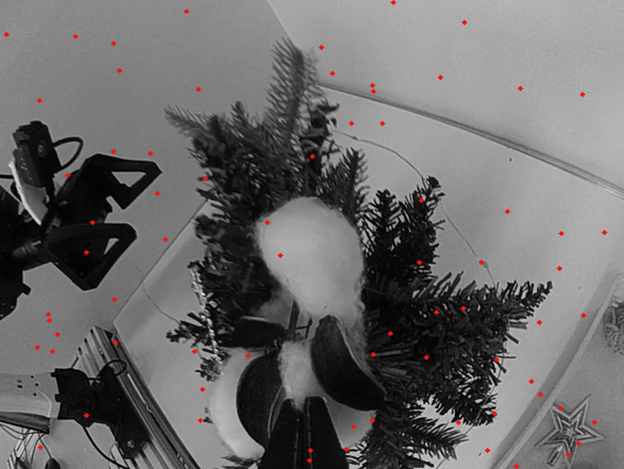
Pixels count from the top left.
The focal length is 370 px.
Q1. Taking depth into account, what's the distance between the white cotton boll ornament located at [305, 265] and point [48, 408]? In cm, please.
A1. About 58.3 centimeters

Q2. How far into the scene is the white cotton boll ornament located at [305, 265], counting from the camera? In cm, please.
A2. About 11.2 centimeters

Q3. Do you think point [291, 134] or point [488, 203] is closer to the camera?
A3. Point [291, 134]

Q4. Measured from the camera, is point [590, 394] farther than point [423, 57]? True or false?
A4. False

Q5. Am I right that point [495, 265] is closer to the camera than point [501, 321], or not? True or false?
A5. False

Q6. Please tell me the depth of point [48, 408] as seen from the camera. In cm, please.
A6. About 42.7 centimeters

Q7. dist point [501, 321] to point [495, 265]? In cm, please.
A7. About 32.4 centimeters

